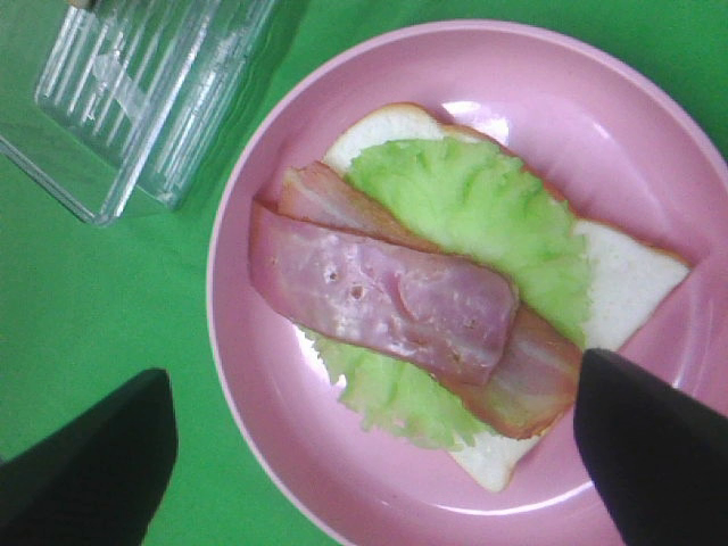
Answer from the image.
<question>find the forward offset of the plate at (633, 164) from the fingertips along the tool axis</question>
<answer>9.8 cm</answer>
<question>From the jaws, how far left or right is the plate at (633, 164)?</question>
<answer>right 9.7 cm</answer>
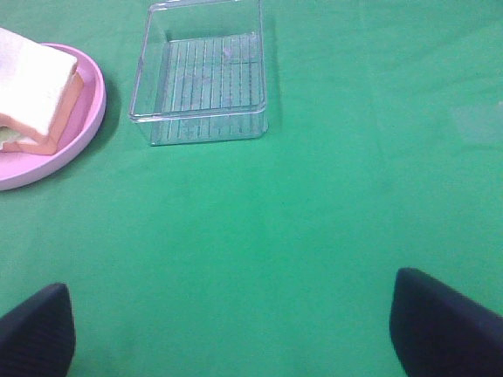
<question>find the forward offset of the bread at (28, 89) from the fingertips along the tool axis</question>
<answer>35.1 cm</answer>
<question>From the jaws, how far left or right is the bread at (28, 89)?</question>
<answer>left 18.7 cm</answer>
